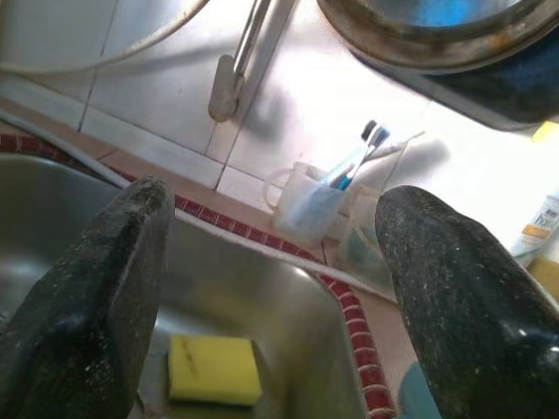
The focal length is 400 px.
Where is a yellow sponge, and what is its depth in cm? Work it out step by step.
Pixel: (213, 368)
Edge pixels: (169, 366), (256, 372)
Apparent span = √((256 - 169)² + (372 - 366)²) = 87 px
True span ≈ 9.3 cm
Distance = focal length · true span / apparent span = 400 · 9.3 / 87 = 42.8 cm
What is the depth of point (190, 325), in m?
0.460
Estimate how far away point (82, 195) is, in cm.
43.5
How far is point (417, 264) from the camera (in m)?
0.084
